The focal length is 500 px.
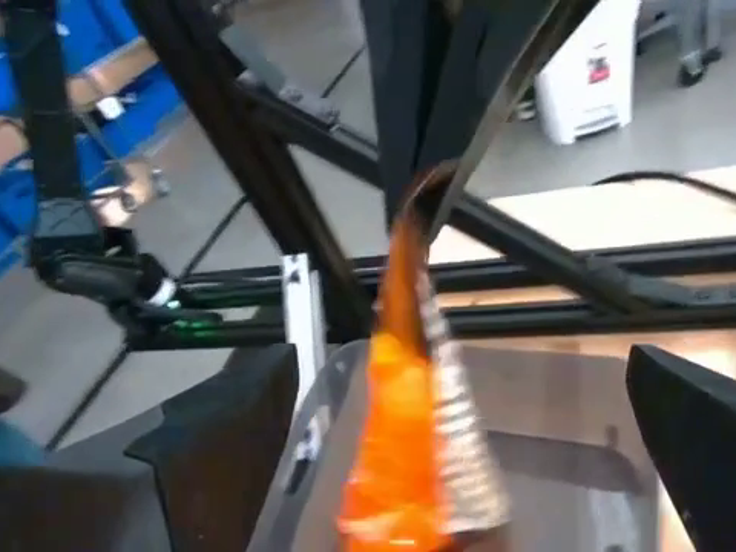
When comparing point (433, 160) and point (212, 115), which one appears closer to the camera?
point (433, 160)

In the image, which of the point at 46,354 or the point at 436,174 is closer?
the point at 436,174

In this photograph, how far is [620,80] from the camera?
1837mm

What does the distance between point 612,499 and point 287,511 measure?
0.213 meters

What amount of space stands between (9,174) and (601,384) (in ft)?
11.902

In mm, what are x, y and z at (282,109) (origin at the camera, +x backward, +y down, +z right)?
(-294, -97, -49)

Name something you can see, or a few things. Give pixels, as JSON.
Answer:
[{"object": "brown-orange sachet", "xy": [407, 437]}]

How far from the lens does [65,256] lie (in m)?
0.482

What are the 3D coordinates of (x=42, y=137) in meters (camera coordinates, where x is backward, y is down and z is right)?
(-0.472, -0.125, -0.291)

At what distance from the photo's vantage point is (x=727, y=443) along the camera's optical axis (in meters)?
0.071

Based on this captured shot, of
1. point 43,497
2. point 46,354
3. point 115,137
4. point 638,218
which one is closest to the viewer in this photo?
point 43,497

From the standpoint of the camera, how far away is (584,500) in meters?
0.275

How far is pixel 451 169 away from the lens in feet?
0.348

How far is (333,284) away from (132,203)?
10.780ft

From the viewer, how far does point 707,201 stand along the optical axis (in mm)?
393

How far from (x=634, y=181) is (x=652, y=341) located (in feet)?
0.608

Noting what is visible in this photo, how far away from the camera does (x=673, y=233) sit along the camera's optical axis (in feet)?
1.251

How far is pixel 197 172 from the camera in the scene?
341.4cm
